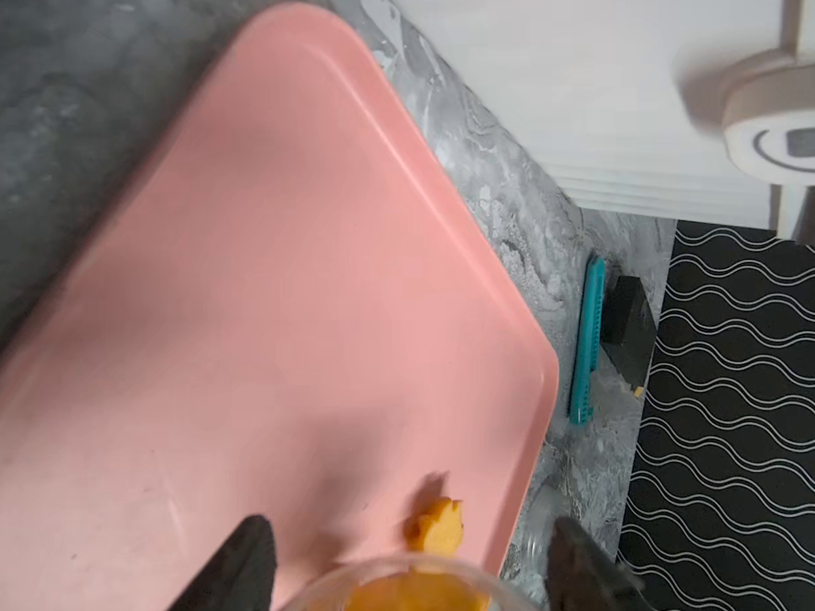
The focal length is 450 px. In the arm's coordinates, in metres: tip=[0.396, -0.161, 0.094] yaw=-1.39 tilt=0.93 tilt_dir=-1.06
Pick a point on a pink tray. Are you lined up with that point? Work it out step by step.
Pink tray: at (284, 346)
Spot straight below the gripper: (414, 547)
Offset right in the image ≈ 0.020 m (as if seen from straight overhead; perspective puts the point's pixel left of the landing spot)
Offset up in the image ≈ 0.022 m
Image right, in the arm's axes = (cos(yaw), sin(yaw)) = (cos(-1.39), sin(-1.39)) = (0.180, -0.984)
Image up, in the arm's axes = (-sin(yaw), cos(yaw)) = (0.984, 0.180)
Move = offset right × image right + offset up × image up = 0.020 × (0.180, -0.984) + 0.022 × (0.984, 0.180) = (0.025, -0.016) m
Goal = tip + move = (0.396, -0.161) + (0.025, -0.016) = (0.421, -0.177) m
Length of the move = √(0.025² + (-0.016)²) = 0.030 m
Lined up (within 0.02 m)? 0.030 ≥ 0.02, so no
